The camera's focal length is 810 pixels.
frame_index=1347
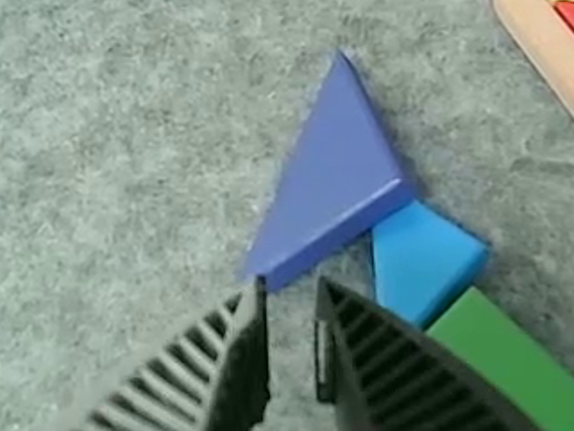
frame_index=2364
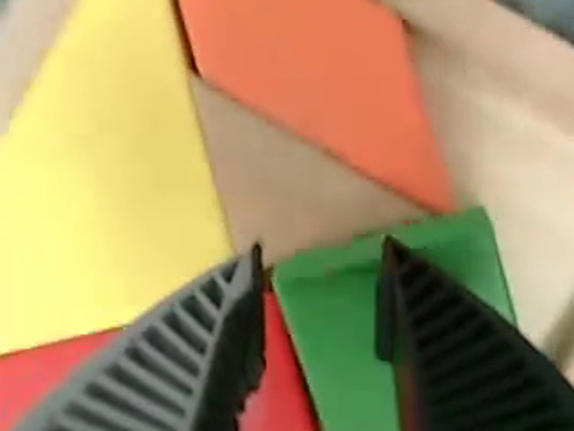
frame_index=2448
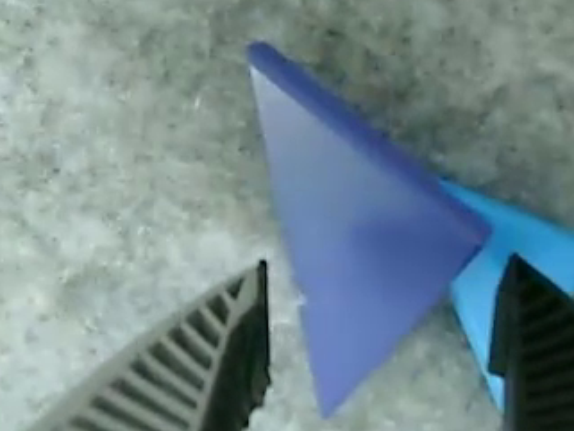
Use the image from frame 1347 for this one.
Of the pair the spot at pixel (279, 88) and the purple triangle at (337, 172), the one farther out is the spot at pixel (279, 88).
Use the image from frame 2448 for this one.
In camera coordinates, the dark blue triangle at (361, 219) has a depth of 13.3 cm.
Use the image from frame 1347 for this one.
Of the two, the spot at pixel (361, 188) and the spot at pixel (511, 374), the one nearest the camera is the spot at pixel (511, 374).
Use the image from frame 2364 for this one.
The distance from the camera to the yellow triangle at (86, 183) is 14.4 cm.
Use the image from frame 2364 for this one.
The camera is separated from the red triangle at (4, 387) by 15.1 cm.
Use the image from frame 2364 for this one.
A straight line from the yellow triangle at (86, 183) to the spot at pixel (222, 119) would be 2.7 cm long.
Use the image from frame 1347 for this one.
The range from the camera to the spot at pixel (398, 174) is 18.0 cm.
